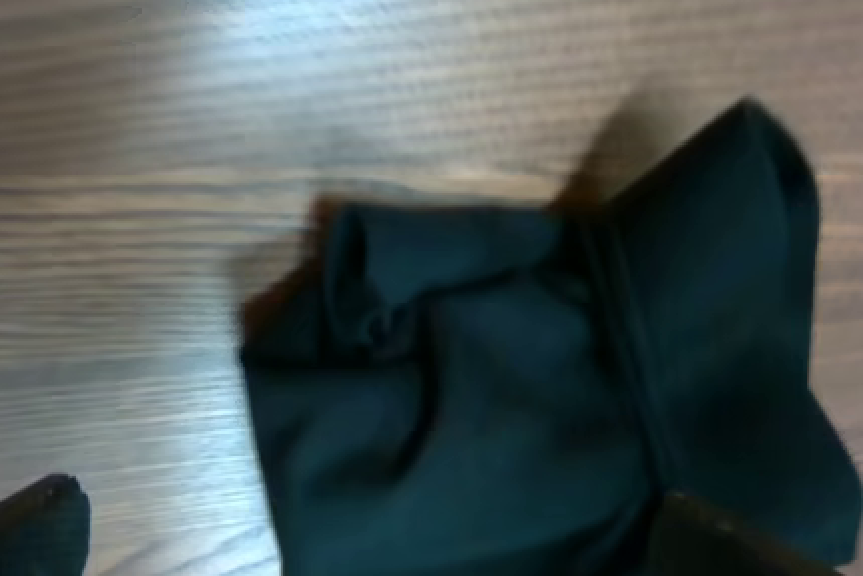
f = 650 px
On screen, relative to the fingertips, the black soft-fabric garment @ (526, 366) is higher.
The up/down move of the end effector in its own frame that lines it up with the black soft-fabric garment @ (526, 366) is 6.4 cm down.
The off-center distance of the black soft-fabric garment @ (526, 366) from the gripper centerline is 5.7 cm to the right.
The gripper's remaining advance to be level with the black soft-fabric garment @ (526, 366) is 13.5 cm.
